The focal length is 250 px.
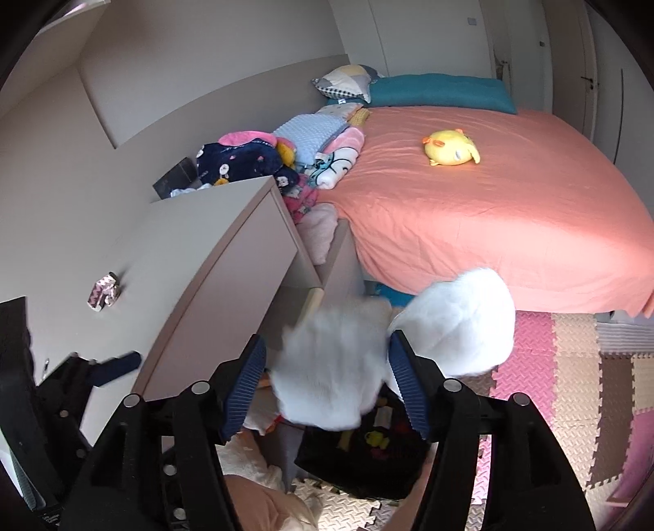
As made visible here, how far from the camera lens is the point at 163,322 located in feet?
0.818

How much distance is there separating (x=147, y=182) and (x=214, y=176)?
225 mm

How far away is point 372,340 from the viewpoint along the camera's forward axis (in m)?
0.129

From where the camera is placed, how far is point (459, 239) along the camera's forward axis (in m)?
0.684

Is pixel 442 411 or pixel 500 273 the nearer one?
pixel 442 411

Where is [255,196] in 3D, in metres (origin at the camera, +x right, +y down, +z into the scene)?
(-0.114, -0.127, 0.382)

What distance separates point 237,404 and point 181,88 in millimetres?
995

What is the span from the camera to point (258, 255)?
16.05 inches

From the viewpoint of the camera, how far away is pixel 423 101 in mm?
1322

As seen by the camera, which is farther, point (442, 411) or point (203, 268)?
point (203, 268)

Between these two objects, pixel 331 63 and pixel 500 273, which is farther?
pixel 331 63

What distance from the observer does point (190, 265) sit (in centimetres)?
30.4

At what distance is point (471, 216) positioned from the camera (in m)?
0.632

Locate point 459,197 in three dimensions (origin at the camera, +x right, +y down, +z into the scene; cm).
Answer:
(40.4, -23.7, 66.3)

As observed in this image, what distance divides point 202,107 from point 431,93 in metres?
1.444

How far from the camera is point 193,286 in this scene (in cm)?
28.6

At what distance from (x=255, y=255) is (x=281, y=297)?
26.3 centimetres

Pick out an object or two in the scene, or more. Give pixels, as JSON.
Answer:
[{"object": "white cloth", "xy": [331, 368]}]
